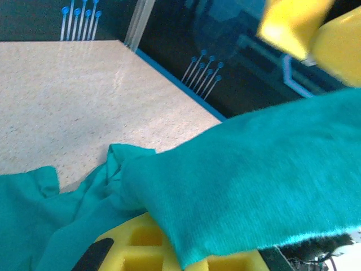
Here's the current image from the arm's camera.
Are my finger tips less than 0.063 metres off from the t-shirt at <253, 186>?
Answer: yes
